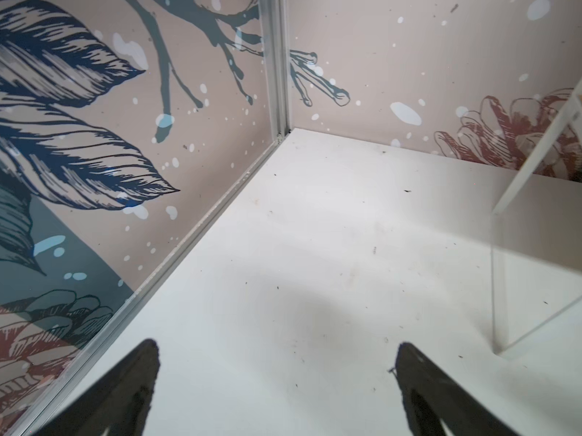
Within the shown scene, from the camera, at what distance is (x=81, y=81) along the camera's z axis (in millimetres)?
234

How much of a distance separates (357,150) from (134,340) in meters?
0.463

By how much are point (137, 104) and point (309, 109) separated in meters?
0.375

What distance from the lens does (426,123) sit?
0.487 meters

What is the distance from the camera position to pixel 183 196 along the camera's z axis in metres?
0.405

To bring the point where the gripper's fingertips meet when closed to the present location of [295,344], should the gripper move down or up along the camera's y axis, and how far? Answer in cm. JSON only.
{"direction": "down", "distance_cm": 8.0}

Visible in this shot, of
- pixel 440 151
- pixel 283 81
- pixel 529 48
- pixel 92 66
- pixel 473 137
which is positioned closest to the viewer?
pixel 92 66

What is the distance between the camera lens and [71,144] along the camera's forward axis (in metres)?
0.243

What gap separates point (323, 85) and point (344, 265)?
1.235 feet

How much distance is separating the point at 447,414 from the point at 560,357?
11.54 inches

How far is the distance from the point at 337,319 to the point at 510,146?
44.0 cm

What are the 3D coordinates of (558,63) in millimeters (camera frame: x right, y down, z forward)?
(387, -211, 370)

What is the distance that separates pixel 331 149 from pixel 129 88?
0.357 meters

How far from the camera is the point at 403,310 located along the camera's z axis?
0.946ft

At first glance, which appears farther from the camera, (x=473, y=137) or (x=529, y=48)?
(x=473, y=137)

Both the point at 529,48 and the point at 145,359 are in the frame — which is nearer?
the point at 145,359

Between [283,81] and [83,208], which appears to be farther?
[283,81]

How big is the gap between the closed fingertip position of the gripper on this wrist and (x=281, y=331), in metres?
0.194

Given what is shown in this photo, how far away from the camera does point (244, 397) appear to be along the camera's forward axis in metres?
0.239

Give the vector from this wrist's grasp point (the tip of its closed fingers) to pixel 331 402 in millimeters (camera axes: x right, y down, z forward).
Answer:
(42, 113, 138)

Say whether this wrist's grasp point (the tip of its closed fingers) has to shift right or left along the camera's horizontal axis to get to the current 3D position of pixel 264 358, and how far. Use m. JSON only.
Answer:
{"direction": "left", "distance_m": 0.023}

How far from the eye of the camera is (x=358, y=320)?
0.282 metres

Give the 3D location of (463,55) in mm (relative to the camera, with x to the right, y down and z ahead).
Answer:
(278, -247, 404)

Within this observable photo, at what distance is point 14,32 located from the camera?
0.608 ft

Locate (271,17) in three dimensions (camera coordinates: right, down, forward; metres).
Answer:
(-0.037, -0.354, 0.452)

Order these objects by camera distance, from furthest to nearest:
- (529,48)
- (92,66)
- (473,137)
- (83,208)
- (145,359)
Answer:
(473,137) → (529,48) → (83,208) → (92,66) → (145,359)

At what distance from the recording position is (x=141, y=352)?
0.083 metres
